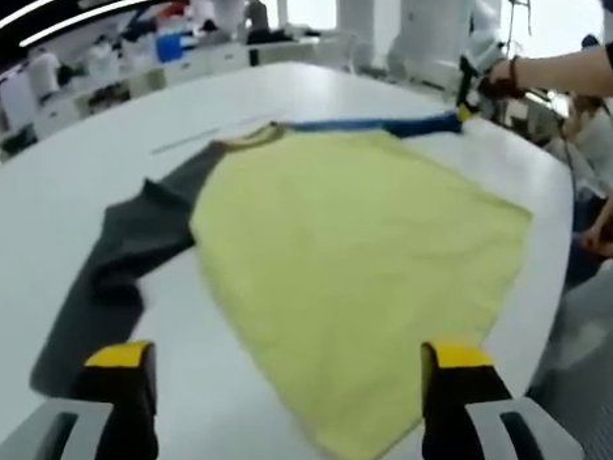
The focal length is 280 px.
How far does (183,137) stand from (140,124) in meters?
0.205

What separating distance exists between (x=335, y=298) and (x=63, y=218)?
0.379m

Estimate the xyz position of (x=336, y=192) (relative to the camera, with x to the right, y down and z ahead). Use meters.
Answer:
(0.034, -0.042, 0.312)

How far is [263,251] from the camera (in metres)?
0.243

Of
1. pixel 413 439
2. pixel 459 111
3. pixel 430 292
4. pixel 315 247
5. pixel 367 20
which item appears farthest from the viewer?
pixel 367 20

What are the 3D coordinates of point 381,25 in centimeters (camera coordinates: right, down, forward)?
(119.4, -307.7, 326.7)

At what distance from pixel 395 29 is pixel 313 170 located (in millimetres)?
4606

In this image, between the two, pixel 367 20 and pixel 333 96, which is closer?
pixel 333 96

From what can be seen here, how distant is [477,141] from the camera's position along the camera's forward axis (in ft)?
1.527

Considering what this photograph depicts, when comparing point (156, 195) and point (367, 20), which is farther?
point (367, 20)

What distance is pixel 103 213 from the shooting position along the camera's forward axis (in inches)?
11.37

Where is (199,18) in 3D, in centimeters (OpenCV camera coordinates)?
(-205.3, -425.3, 407.3)

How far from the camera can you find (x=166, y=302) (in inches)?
7.96

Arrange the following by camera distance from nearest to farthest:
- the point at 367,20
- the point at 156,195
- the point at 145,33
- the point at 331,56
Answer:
the point at 156,195, the point at 331,56, the point at 367,20, the point at 145,33

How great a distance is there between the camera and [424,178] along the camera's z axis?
34.3 centimetres

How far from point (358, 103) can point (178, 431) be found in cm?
65.1

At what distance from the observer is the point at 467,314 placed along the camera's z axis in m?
0.194

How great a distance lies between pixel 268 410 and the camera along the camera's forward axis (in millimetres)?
145

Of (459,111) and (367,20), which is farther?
(367,20)

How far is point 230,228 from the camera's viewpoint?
0.866 ft

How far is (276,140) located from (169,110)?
0.388 m

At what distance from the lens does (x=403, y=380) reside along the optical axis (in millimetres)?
158

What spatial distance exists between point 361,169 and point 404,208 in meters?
0.087
